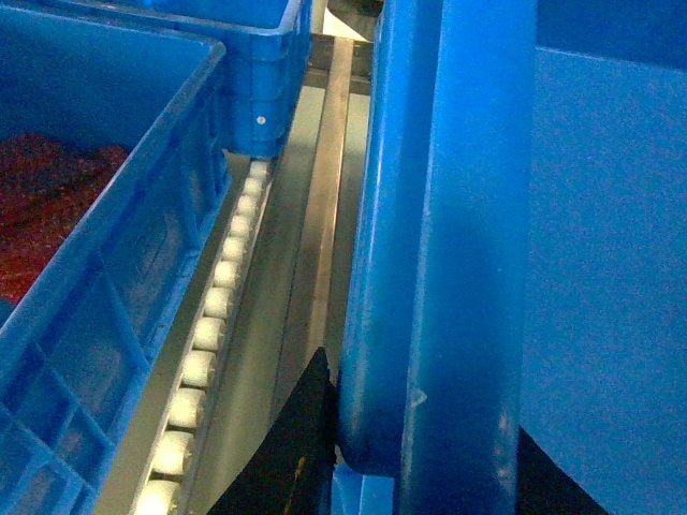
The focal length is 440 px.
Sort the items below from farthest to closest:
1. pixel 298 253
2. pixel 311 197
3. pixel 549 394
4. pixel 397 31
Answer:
1. pixel 311 197
2. pixel 298 253
3. pixel 549 394
4. pixel 397 31

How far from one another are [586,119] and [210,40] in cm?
34.7

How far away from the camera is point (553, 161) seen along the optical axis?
0.242m

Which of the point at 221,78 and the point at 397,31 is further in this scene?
the point at 221,78

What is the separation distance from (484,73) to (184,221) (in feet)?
1.216

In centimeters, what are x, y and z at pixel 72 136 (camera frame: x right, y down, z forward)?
(-31.9, -14.8, 48.6)

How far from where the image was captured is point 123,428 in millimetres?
315

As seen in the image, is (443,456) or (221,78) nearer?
(443,456)

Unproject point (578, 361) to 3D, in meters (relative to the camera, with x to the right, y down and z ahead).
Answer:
(0.114, 0.048, 0.221)

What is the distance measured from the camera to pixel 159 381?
0.368 meters

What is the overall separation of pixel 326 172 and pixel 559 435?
1.376 feet

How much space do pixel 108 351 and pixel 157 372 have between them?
10.1cm

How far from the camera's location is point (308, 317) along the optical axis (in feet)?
1.291

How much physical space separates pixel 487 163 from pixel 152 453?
33.2cm

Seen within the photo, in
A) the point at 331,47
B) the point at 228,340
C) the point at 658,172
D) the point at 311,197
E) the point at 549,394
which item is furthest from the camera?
the point at 331,47

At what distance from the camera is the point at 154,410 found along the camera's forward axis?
35.2 cm

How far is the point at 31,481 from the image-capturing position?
0.225 meters

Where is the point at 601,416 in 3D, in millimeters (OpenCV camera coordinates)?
(122, 74, 213)

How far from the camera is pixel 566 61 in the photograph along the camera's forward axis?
0.269 meters

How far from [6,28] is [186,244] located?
0.253 metres

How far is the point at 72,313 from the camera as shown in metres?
0.227

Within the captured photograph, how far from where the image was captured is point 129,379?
321 mm

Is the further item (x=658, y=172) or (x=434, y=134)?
(x=658, y=172)
